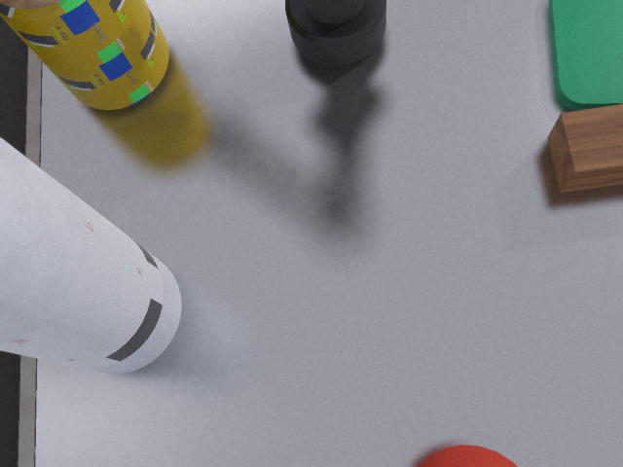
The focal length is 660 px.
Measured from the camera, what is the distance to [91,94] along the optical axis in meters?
0.48

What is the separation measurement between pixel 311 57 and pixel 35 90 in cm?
93.5

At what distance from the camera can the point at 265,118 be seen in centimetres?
49.8

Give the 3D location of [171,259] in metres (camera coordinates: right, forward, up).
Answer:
(-0.100, 0.473, -0.018)

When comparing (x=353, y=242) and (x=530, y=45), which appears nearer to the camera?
(x=353, y=242)

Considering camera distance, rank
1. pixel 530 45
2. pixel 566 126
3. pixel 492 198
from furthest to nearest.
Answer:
pixel 530 45
pixel 492 198
pixel 566 126

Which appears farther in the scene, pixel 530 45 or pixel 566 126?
pixel 530 45

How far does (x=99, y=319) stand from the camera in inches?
13.63

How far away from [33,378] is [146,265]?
0.81 meters

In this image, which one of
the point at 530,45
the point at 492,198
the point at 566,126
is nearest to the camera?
the point at 566,126

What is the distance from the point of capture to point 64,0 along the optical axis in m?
0.39

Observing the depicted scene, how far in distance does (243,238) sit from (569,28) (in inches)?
11.27

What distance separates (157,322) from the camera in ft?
1.37

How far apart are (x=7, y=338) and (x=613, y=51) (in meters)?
0.44

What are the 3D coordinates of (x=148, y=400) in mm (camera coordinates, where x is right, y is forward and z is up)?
(-110, 445, -113)

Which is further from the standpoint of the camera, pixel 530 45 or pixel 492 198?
pixel 530 45

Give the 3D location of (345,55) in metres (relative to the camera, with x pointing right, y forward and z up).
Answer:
(0.025, 0.487, 0.131)

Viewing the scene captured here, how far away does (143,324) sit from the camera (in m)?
0.40

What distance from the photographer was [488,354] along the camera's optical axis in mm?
431

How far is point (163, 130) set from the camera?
0.50 meters

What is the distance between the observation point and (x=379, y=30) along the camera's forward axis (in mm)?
485

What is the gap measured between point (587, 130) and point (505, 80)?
8.2 cm

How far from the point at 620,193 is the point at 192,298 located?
304 millimetres
